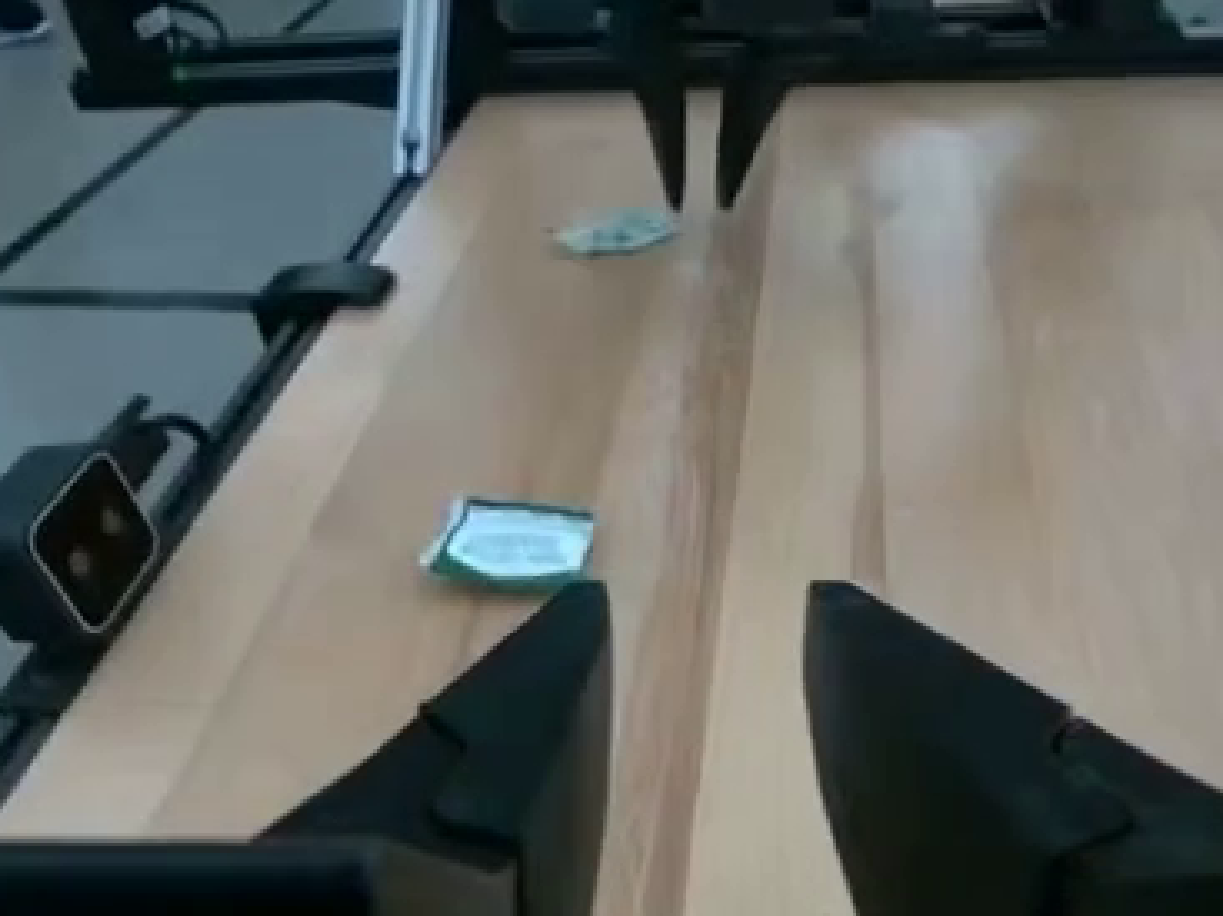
**Measure the green-and-white packet at (514, 547) for me, longest side. (Unit: inches) A rough figure will do.**
about 2 inches

